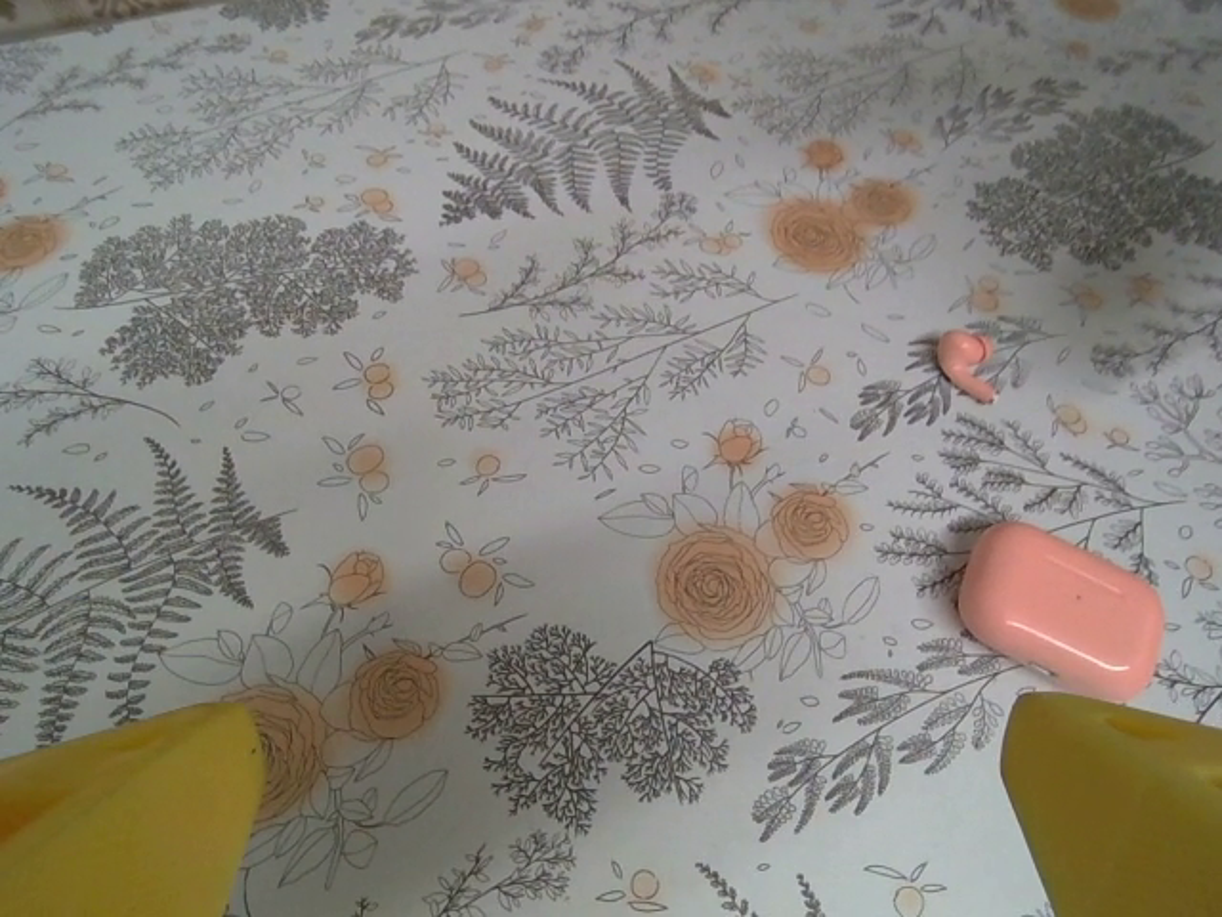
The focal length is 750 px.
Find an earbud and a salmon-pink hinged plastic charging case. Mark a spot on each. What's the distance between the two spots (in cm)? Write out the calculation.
Earbud: at (961, 348), depth ~ 28.7 cm
Salmon-pink hinged plastic charging case: at (1041, 600), depth ~ 22.8 cm
Gap in the image plane ~ 8.7 cm
Depth gap = 28.7 - 22.8 = 5.9 cm
Straight-line distance = sqrt(gap in the image plane**2 + depth gap**2) = sqrt(8.7**2 + 5.9**2) = 10.5 cm
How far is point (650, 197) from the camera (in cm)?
33.6
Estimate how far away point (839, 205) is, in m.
0.34
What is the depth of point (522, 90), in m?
0.37
